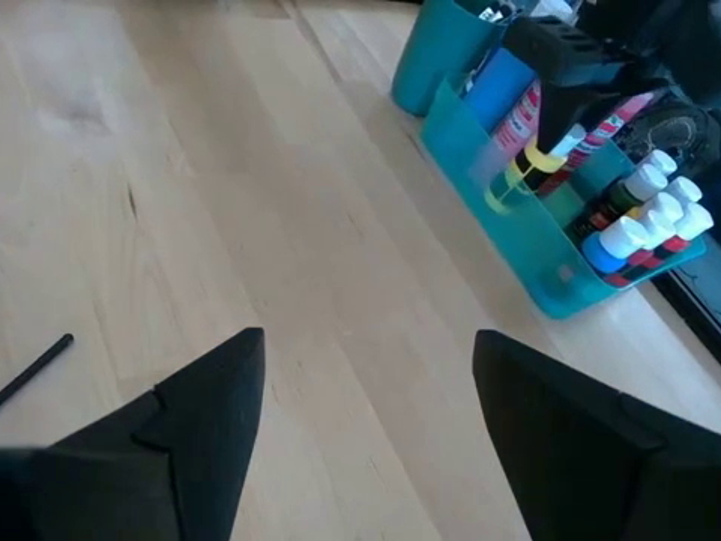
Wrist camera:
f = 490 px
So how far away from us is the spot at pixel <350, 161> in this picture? Around 45.0 cm.
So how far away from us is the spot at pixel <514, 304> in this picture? Around 43.3 cm.
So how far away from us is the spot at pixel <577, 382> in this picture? Around 8.2 cm.
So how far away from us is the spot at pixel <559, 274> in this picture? Around 42.0 cm.
